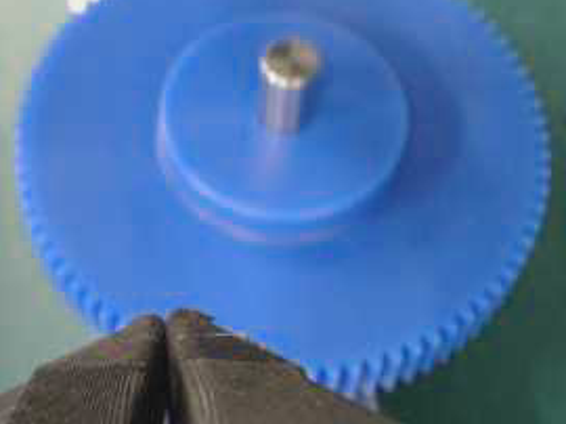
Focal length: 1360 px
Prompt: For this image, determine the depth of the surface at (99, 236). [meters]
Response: About 0.291 meters.

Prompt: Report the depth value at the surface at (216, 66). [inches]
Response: About 12.0 inches.

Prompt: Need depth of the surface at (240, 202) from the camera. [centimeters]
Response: About 28.7 centimeters.

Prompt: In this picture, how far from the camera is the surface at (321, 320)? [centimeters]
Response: About 28.6 centimeters.

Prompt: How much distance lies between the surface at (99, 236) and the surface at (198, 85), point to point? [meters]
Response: About 0.040 meters.

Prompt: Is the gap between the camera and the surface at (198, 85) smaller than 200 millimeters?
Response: No.

